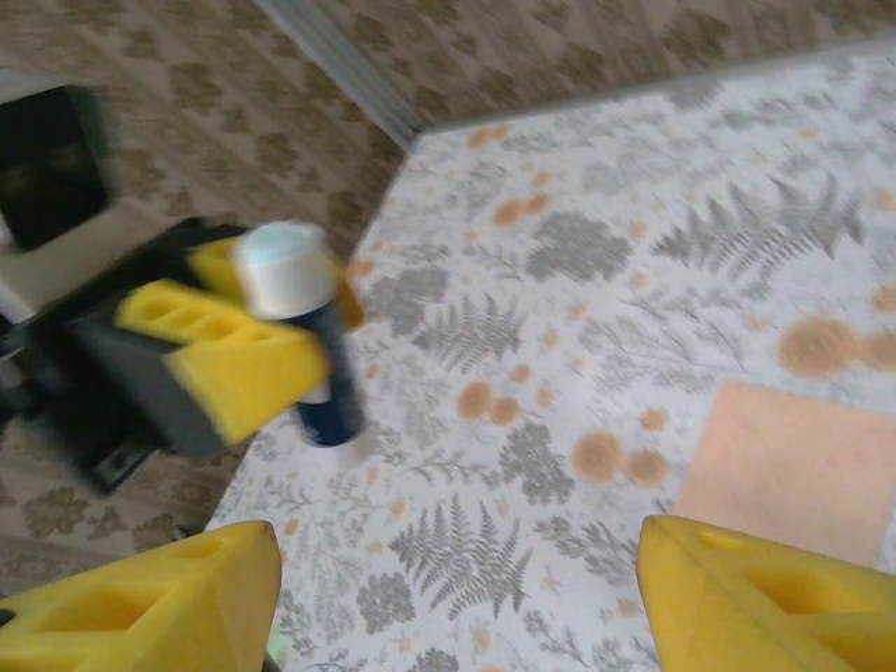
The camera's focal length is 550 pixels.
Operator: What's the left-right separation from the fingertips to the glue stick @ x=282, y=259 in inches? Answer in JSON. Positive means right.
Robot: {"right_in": -1.9}
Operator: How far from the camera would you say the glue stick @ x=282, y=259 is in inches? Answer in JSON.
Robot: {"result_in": 5.9}
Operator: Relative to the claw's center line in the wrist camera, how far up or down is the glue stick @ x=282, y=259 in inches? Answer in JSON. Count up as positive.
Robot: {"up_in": 1.1}
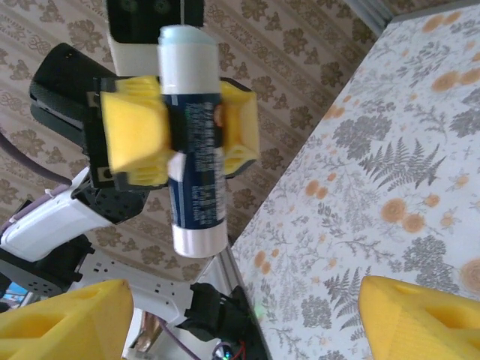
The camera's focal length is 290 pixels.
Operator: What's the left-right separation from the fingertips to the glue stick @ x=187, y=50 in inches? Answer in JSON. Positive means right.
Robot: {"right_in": -0.8}
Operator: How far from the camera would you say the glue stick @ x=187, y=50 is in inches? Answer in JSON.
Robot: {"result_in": 4.3}
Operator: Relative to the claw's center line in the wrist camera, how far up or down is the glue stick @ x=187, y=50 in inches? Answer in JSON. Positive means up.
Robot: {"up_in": 2.7}
